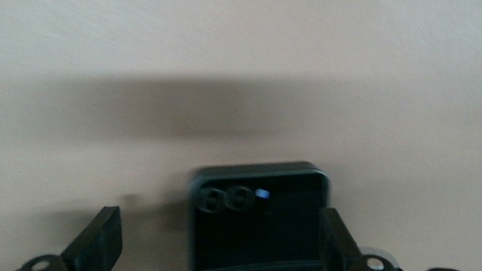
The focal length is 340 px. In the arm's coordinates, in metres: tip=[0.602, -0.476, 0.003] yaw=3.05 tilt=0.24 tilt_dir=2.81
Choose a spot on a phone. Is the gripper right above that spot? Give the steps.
Phone: pixel (253, 212)
Spot straight below the gripper: (220, 215)
Error right in the image ≈ 0.015 m
Error up in the image ≈ 0.004 m
Image right, in the arm's axes = (cos(yaw), sin(yaw)) = (cos(3.05), sin(3.05)) = (-0.996, 0.091)
Image up, in the arm's axes = (-sin(yaw), cos(yaw)) = (-0.091, -0.996)
Move = error right × image right + error up × image up = 0.015 × (-0.996, 0.091) + 0.004 × (-0.091, -0.996) = (-0.015, -0.003) m
Target = tip + move = (0.602, -0.476) + (-0.015, -0.003) = (0.587, -0.479) m
Distance to move = √((-0.015)² + (-0.003)²) = 0.015 m
Lined up (within 0.02 m)? 0.015 < 0.02, so yes
